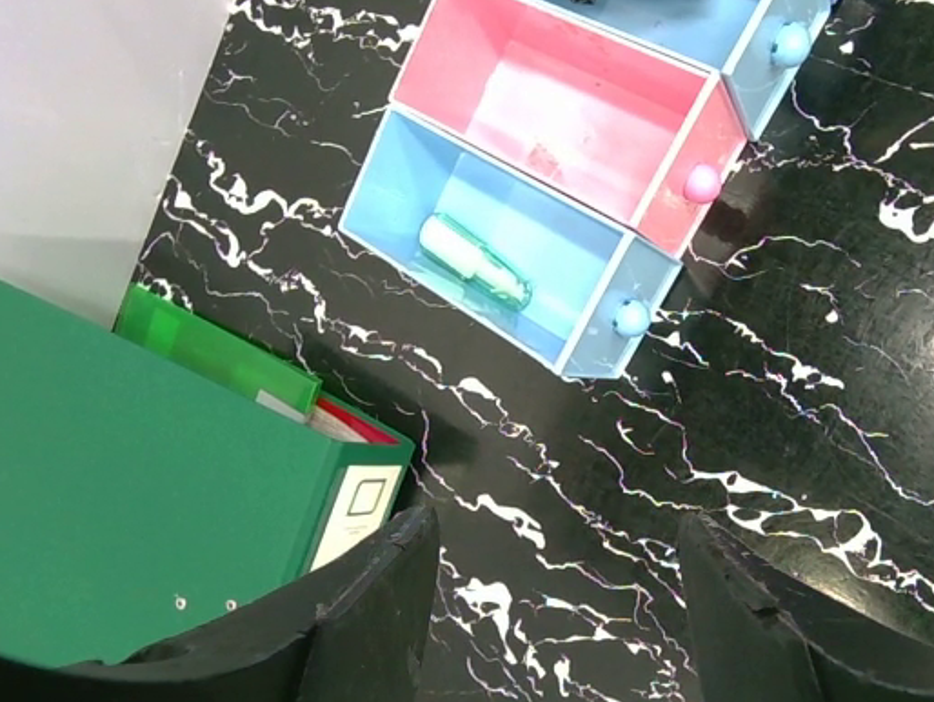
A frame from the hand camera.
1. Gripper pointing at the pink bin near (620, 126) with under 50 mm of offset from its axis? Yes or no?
no
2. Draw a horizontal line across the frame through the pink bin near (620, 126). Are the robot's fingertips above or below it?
below
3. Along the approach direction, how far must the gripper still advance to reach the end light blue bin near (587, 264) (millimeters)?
around 256 mm
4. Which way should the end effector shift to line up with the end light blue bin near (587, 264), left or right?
right
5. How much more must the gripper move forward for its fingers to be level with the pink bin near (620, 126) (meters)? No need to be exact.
around 0.31 m
